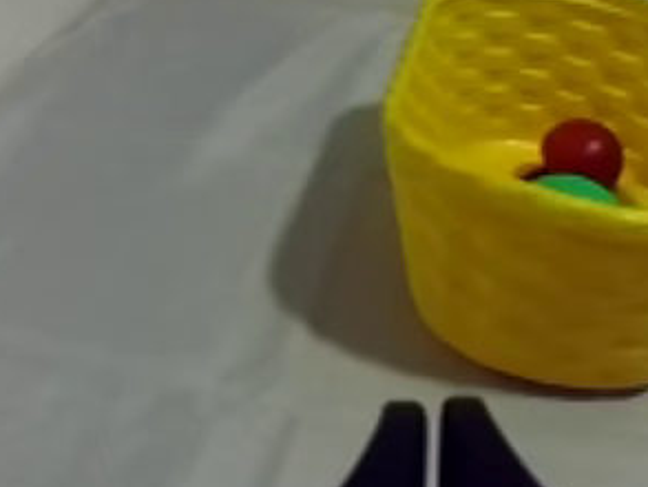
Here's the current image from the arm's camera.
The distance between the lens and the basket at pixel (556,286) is 30.1 centimetres.
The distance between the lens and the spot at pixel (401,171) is 32.2 centimetres.
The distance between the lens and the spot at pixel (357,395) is 35.3 centimetres.
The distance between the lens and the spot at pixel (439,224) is 31.5 centimetres.
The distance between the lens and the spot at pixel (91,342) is 37.8 centimetres.
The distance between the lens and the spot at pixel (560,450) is 33.3 centimetres.
